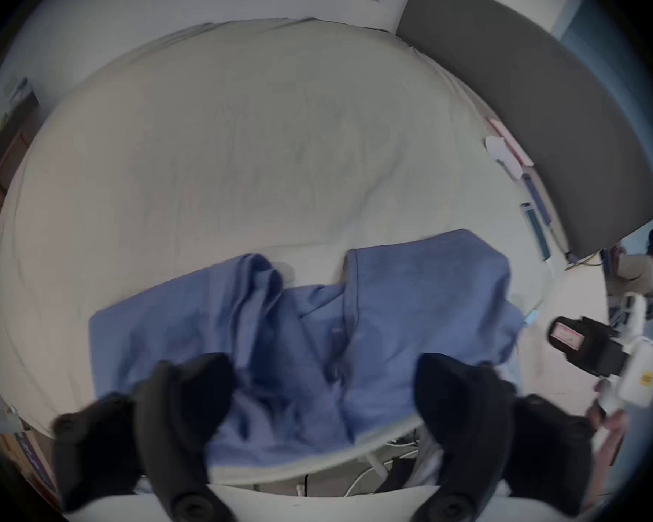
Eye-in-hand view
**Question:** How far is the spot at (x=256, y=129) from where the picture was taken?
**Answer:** 238 mm

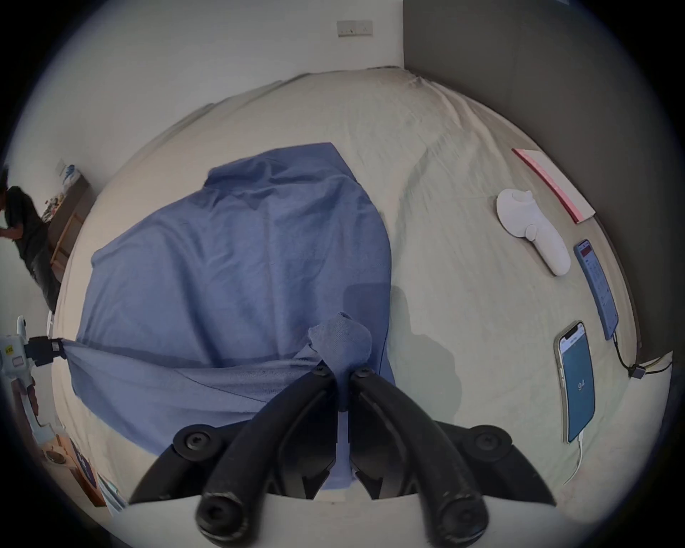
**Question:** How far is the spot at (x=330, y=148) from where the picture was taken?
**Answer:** 282 mm

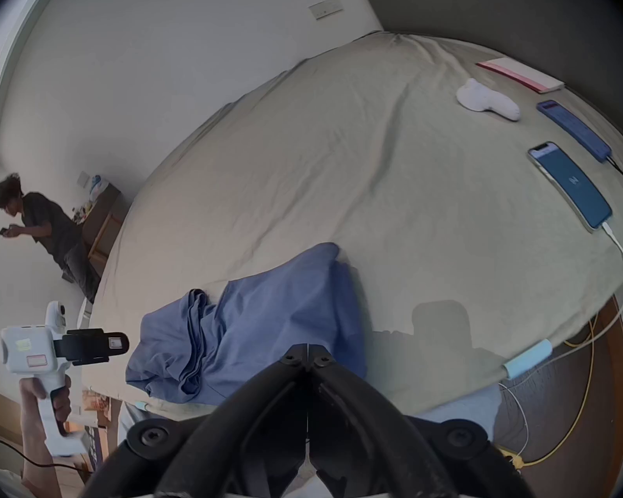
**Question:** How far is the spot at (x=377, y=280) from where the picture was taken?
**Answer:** 231 mm

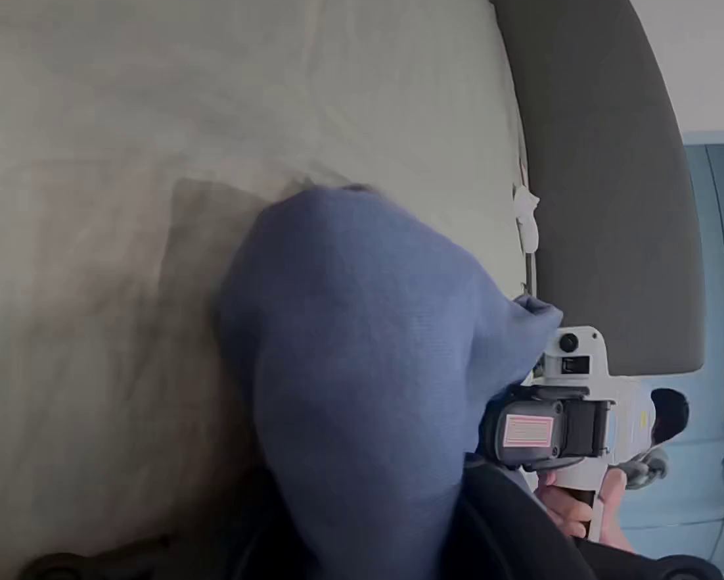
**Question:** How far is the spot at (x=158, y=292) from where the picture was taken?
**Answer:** 70 mm

